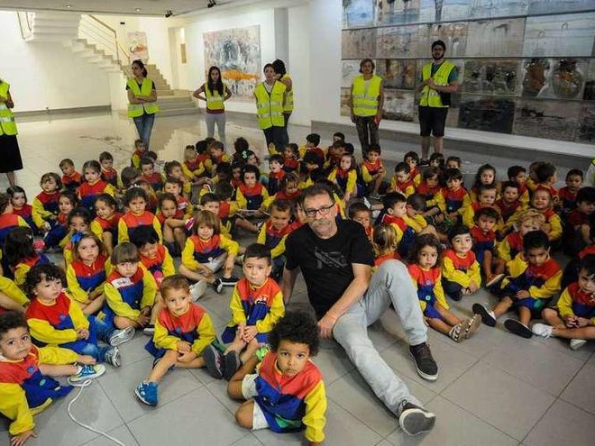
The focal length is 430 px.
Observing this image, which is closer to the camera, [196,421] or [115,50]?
[196,421]

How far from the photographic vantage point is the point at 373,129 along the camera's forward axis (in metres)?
7.11

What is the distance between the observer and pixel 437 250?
2958mm

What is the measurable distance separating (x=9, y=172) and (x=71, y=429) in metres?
4.74

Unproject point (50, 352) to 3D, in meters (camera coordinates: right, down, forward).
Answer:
(-1.38, 0.73, 2.40)

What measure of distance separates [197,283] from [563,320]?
2.61m

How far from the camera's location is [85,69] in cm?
1562

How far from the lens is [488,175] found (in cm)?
439

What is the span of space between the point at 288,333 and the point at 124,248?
1.52m

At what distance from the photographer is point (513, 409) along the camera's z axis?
2243 millimetres

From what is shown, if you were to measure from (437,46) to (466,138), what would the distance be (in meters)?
1.96

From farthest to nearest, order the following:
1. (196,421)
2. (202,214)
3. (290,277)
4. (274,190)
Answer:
1. (274,190)
2. (202,214)
3. (290,277)
4. (196,421)

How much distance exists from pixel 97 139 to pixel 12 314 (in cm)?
943

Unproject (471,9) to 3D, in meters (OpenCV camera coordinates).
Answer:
(2.88, -3.55, 7.19)

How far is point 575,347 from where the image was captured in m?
2.69

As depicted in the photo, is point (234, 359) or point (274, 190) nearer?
point (234, 359)

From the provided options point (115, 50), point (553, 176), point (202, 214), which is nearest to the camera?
point (202, 214)

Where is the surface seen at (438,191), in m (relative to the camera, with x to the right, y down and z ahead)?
(1.55, -0.35, 4.77)

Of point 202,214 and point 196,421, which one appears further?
point 202,214

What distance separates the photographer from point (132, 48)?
1643 cm

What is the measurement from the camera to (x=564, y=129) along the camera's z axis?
21.2 feet

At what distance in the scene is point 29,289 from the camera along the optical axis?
8.34ft

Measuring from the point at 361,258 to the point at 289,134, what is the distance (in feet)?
27.8
